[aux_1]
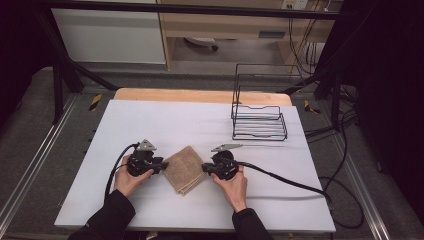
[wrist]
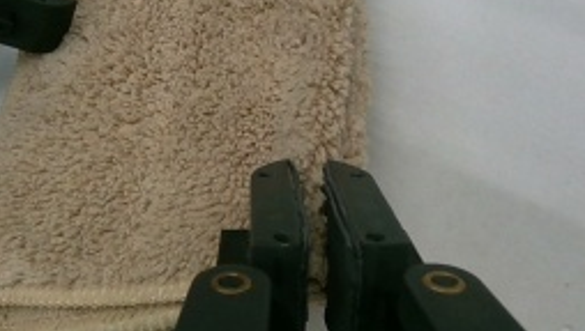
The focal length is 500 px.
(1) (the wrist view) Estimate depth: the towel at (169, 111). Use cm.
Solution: 15.9 cm
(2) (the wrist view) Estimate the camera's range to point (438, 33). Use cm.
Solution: 15.9 cm
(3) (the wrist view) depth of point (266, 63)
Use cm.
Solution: 15.4 cm
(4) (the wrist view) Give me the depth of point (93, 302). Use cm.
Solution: 11.9 cm
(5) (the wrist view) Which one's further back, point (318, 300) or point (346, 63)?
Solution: Point (346, 63)
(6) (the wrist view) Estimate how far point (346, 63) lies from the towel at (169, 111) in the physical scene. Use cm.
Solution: 6.1 cm
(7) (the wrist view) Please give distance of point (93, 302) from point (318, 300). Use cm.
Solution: 6.0 cm
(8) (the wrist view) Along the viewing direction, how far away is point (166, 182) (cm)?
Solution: 13.9 cm
